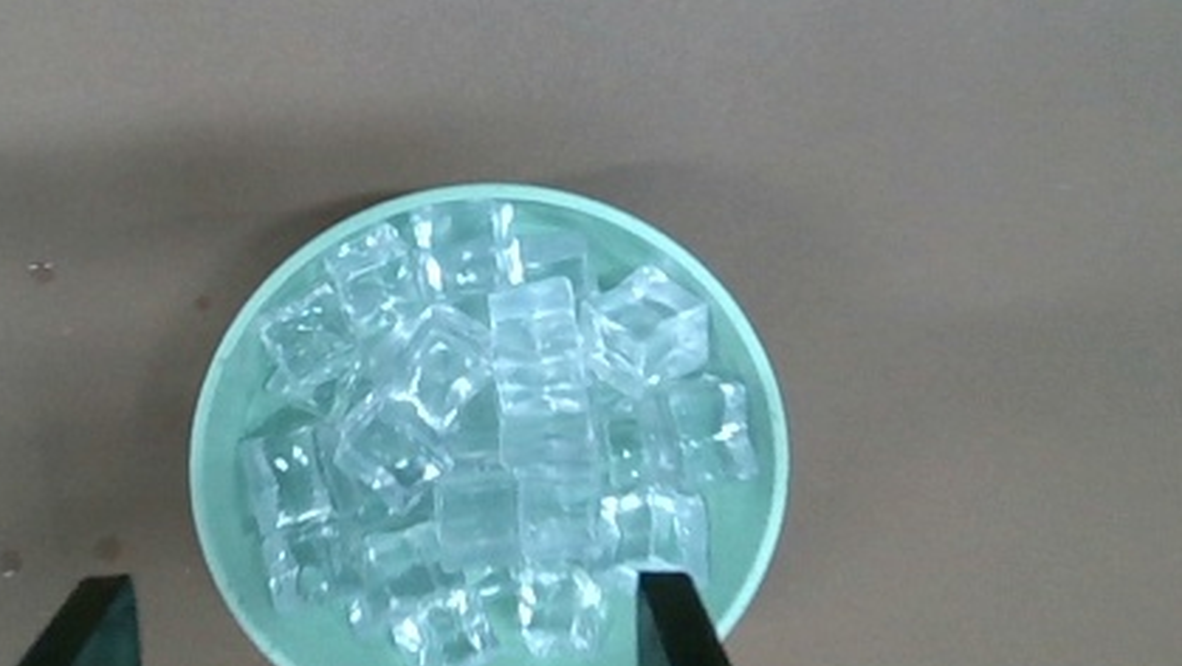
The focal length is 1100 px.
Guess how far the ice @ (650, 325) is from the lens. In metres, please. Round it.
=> 0.25 m
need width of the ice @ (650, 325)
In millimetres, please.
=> 29 mm
